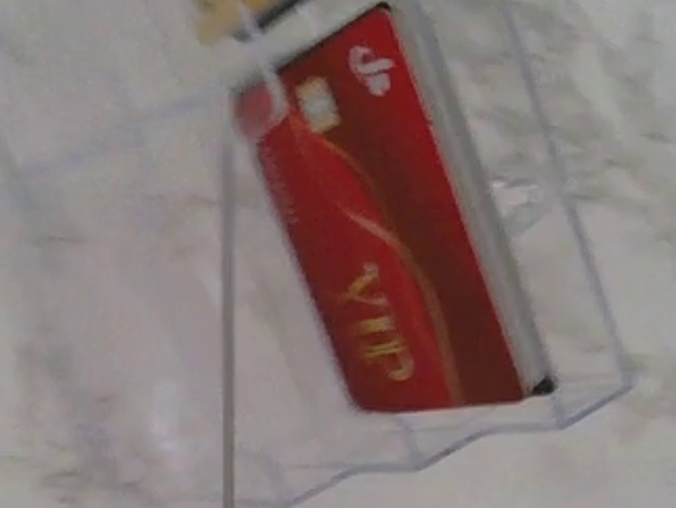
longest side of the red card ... 0.085 m.
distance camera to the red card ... 0.183 m.
